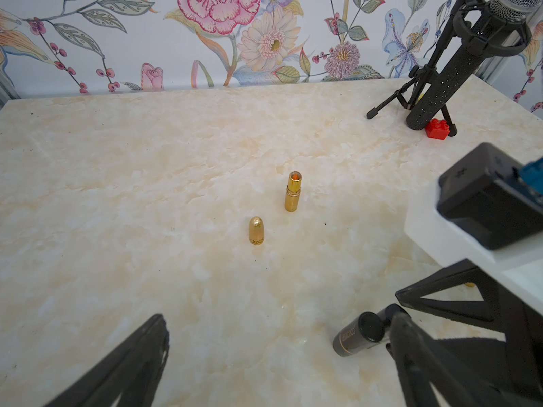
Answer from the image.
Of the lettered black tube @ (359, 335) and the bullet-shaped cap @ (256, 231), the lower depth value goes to the lettered black tube.
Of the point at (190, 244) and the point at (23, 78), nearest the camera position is the point at (190, 244).
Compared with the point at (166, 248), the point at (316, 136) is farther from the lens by 0.141m.
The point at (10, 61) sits 0.429m from the camera.
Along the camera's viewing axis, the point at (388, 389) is 0.210m out.
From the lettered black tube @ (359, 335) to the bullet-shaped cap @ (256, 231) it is 0.146m.
